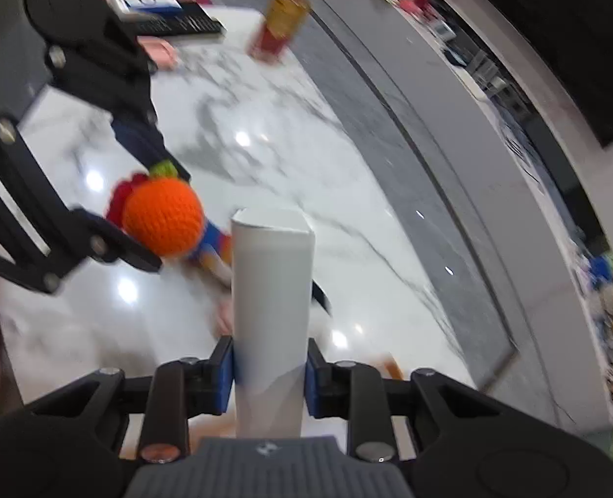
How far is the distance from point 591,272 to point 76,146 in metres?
1.823

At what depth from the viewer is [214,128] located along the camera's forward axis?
1.605 feet

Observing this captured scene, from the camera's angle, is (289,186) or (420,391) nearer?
(420,391)

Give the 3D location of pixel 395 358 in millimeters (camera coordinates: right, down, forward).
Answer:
(121, 144, 460)

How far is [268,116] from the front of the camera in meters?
0.552

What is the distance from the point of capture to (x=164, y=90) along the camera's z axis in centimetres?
47.8

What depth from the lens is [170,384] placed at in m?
0.080

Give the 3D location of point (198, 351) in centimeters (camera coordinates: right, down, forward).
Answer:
(-10.8, 10.4, 34.5)

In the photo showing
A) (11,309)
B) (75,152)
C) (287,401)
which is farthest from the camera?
(75,152)

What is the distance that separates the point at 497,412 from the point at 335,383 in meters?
0.048

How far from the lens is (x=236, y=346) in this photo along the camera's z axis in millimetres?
116

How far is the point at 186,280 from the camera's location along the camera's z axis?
37.3 centimetres

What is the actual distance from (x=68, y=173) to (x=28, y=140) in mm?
85

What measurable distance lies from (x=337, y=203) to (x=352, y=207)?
0.089 feet

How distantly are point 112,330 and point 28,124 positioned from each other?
318 mm

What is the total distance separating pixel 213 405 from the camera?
9.2cm

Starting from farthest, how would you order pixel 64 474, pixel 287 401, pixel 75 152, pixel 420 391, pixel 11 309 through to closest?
pixel 75 152
pixel 11 309
pixel 287 401
pixel 420 391
pixel 64 474

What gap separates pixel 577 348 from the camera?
131.1 centimetres

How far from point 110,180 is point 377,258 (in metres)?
0.380

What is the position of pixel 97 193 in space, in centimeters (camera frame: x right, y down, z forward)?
(-25.0, -7.1, 38.2)

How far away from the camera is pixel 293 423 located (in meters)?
0.118

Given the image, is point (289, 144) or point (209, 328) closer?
point (209, 328)

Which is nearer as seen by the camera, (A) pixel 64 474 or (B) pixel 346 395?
(A) pixel 64 474
